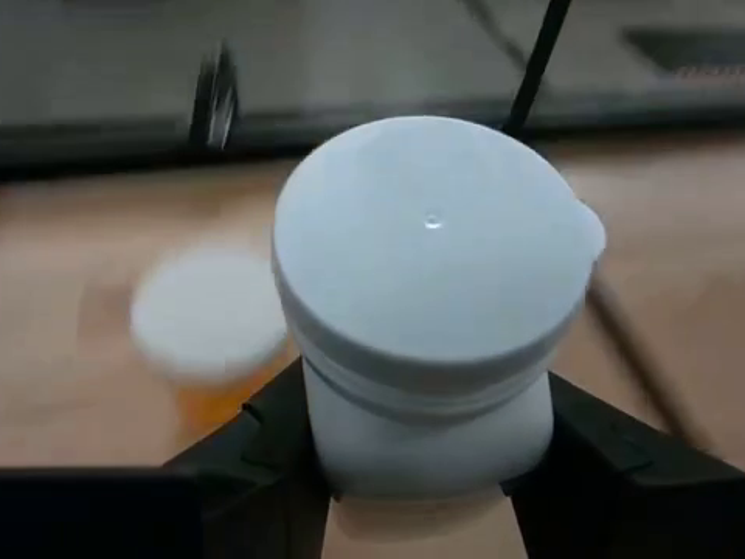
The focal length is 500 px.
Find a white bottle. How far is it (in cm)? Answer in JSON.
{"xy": [429, 303], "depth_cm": 5.9}
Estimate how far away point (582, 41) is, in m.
2.356
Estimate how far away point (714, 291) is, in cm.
27.3
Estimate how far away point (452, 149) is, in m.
0.071
